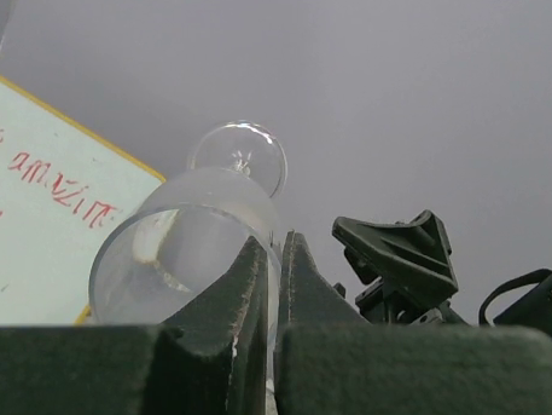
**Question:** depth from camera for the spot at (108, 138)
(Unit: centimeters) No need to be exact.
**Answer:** 78 centimeters

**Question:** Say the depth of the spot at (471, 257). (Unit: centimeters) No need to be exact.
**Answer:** 64 centimeters

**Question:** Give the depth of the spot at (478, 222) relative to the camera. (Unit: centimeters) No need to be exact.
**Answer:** 62 centimeters

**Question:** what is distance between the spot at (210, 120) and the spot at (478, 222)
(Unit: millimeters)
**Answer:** 407 millimeters

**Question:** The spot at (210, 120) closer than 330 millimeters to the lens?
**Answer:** No

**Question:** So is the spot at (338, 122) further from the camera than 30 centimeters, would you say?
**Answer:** Yes

